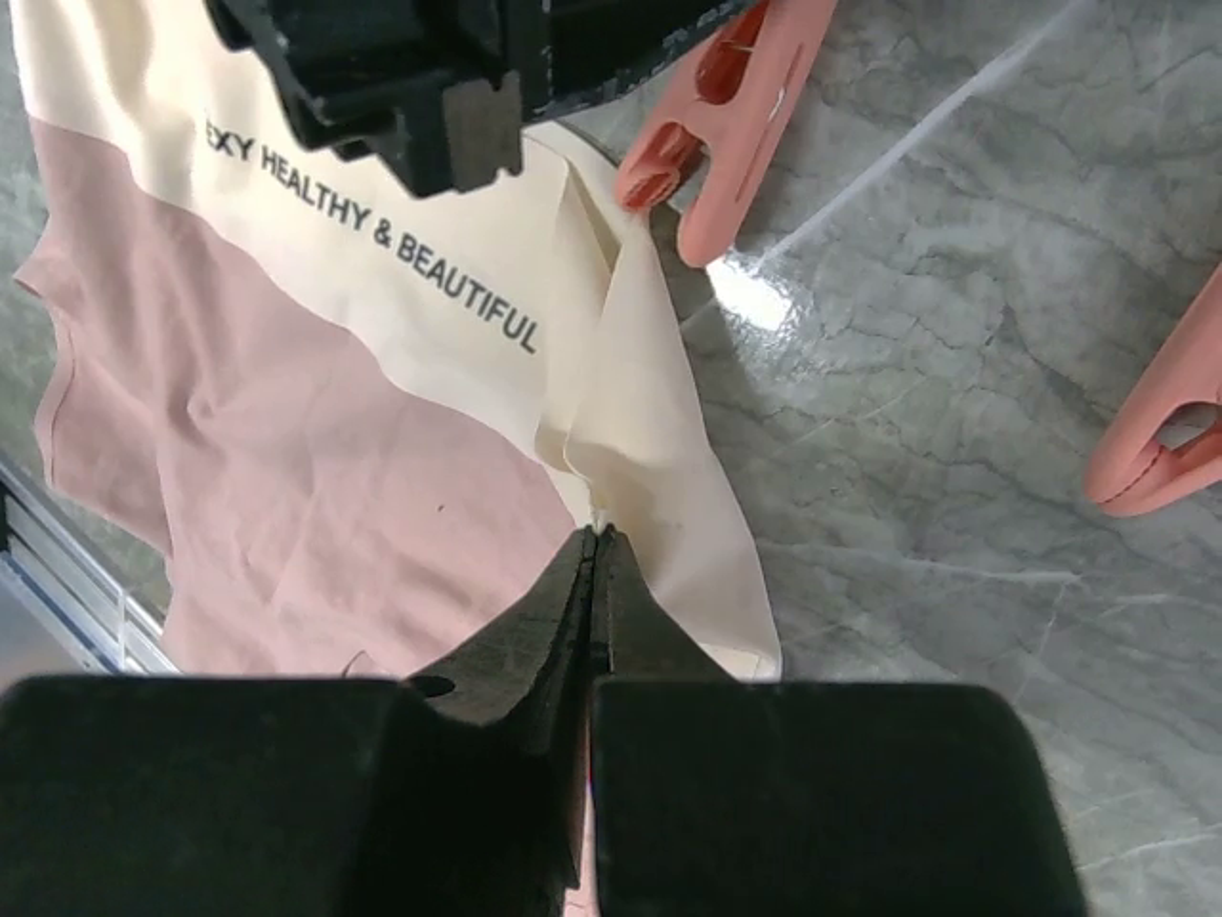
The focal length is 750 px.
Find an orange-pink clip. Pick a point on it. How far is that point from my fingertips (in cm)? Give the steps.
Where the fingertips would meet: at (598, 548), depth: about 14.9 cm
Orange-pink clip: at (732, 96), depth: about 13.3 cm
Ahead = object depth - fingertip depth = 13.3 - 14.9 = -1.6 cm
Right of the fingertips: about 2.4 cm
Down from the fingertips: about -8.2 cm
Straight-line distance = sqrt(ahead^2 + right^2 + down^2) = sqrt((-1.6)^2 + 2.4^2 + (-8.2)^2) = 8.7 cm
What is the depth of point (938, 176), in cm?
13.1
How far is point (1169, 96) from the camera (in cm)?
11.2
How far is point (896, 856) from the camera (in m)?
0.029
